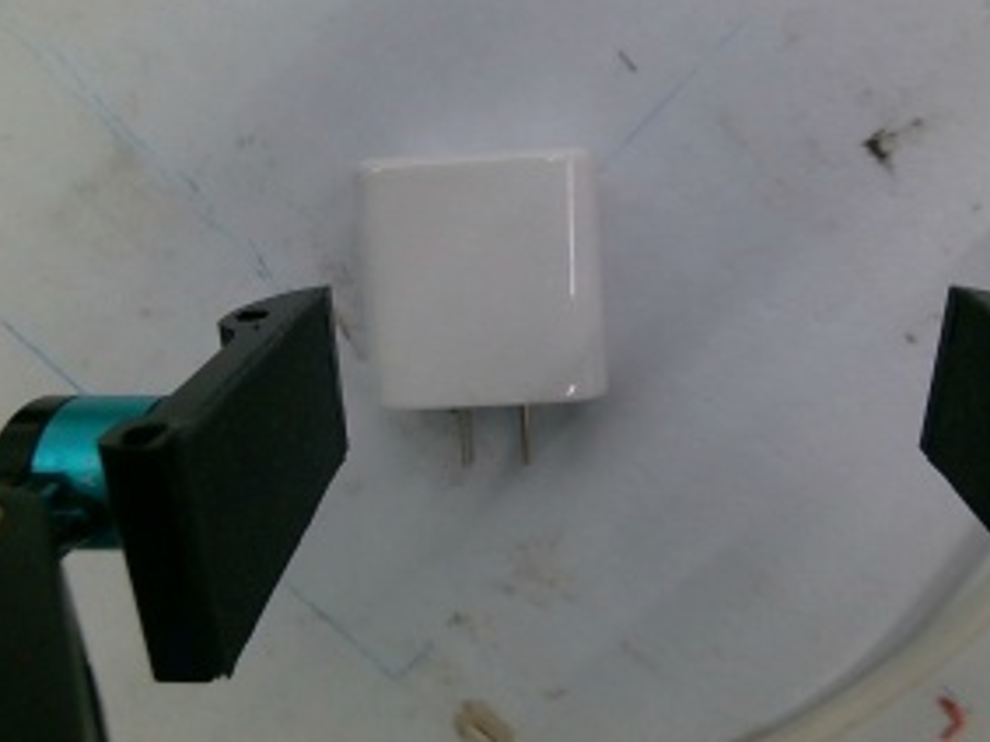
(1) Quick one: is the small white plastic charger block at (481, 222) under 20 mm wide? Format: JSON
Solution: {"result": false}
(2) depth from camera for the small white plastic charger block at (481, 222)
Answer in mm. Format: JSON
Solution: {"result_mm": 146}
